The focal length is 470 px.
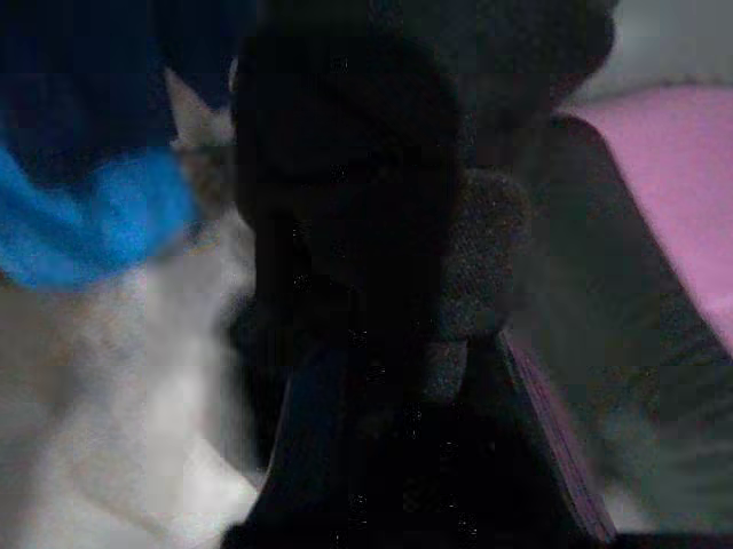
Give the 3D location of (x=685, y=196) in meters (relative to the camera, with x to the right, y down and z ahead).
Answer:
(0.310, -0.069, 0.447)

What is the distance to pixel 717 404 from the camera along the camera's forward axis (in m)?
0.434

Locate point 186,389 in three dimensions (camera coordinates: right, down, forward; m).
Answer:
(-0.310, 0.212, 0.801)

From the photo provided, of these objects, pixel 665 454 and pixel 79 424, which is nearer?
pixel 665 454

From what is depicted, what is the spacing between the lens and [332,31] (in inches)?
2.68

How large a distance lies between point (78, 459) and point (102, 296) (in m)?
0.317

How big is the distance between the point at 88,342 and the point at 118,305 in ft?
0.281

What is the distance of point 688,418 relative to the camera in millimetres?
475

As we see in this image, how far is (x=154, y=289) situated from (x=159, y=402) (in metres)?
0.243

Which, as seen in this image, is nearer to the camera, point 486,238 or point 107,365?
point 486,238

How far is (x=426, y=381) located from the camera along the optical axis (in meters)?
0.063

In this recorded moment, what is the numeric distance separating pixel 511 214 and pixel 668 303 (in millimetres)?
498

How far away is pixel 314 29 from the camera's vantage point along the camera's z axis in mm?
70

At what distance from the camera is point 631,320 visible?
521mm

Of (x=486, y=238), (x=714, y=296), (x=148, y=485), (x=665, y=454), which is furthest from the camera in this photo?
(x=148, y=485)

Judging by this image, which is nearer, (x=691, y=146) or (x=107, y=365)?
(x=691, y=146)

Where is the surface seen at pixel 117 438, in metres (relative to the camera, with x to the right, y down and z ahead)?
(-0.405, 0.281, 0.753)

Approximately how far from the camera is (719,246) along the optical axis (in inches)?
16.44

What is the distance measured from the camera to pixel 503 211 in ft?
0.192

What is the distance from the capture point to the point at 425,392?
6.3cm

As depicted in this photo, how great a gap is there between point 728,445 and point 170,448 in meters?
0.735

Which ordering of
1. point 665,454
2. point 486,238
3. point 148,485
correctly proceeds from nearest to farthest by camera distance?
point 486,238 → point 665,454 → point 148,485

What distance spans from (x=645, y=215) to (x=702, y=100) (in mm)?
170
